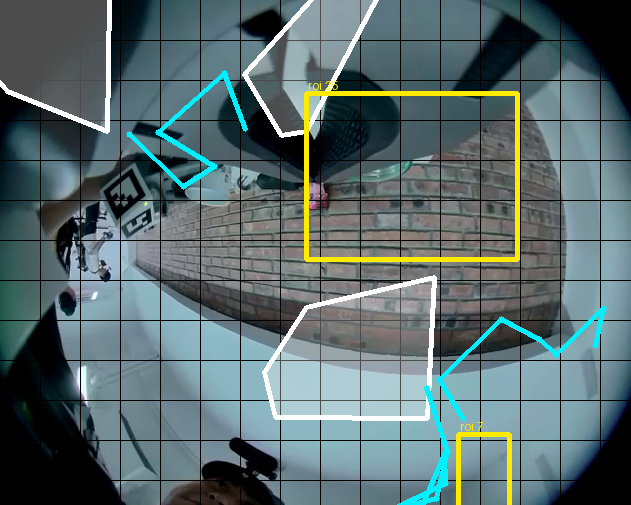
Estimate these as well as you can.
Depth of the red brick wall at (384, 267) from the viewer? 488 mm
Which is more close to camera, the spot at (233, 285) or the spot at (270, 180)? the spot at (270, 180)
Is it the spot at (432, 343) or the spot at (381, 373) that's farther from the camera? the spot at (432, 343)
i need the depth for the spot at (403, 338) 466 mm
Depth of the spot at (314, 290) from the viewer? 584 mm
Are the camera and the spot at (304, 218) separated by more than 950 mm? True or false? false
